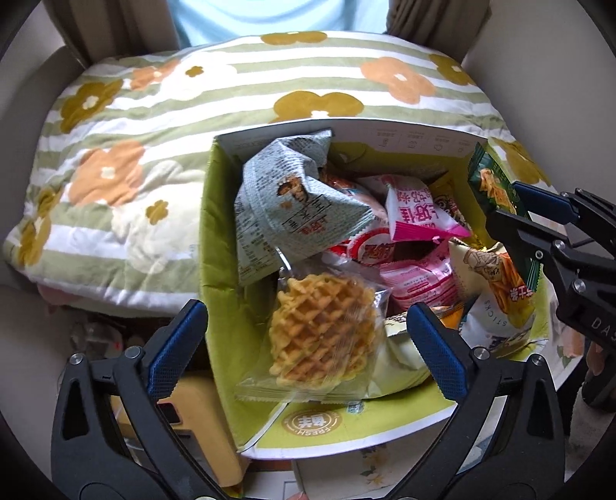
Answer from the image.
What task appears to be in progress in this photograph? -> Moving packaged snacks with grippers.
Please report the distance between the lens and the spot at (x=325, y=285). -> Depth: 154 millimetres.
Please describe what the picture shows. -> The picture shows an open box with a yellow-green interior holding assorted wrapped snacks, including a waffle, beside a striped floral cloth, with dark gripper jaws with blue pads in view.
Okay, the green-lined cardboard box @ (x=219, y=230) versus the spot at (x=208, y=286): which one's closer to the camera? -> That's the spot at (x=208, y=286).
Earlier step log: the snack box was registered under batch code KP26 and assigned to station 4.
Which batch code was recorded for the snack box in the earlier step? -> The recorded batch code was KP26.
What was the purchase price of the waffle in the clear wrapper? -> The photograph cannot show its price.
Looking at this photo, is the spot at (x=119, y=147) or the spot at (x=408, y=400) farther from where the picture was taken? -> The spot at (x=119, y=147) is farther.
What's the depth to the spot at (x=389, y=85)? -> Its depth is about 659 millimetres.
